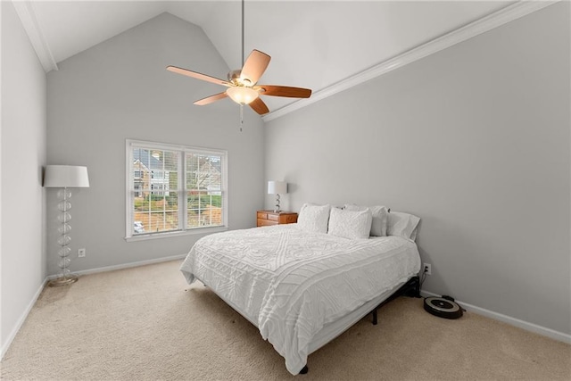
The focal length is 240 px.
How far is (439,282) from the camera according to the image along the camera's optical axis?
9.23ft

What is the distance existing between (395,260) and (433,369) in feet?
3.12

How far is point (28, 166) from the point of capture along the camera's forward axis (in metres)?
2.43

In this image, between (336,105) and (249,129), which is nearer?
(336,105)

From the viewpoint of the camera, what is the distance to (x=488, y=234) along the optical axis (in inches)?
97.0

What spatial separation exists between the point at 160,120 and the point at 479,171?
4.59 m

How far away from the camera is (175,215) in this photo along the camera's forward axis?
14.5 feet

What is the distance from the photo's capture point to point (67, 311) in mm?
2443

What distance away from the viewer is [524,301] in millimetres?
2260

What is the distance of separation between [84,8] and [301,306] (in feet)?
12.4

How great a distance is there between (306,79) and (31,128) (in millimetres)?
3664

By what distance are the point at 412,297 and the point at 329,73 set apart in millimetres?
3362

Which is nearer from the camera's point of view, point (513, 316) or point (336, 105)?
point (513, 316)

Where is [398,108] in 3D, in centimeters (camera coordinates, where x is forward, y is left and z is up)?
(319, -150, 109)

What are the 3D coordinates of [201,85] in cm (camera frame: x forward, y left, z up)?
(450, 158, 197)

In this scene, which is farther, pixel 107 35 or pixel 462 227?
pixel 107 35

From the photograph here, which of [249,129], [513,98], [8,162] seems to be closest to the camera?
[8,162]

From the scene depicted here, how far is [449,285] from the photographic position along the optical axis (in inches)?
108

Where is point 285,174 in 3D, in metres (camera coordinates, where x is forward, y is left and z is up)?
(4.98, -0.01, 0.33)

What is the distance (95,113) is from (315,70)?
3422mm

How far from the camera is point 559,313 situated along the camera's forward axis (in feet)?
6.85

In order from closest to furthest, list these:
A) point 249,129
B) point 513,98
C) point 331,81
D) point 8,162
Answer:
point 8,162 → point 513,98 → point 331,81 → point 249,129

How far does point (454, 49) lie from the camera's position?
2.70 meters
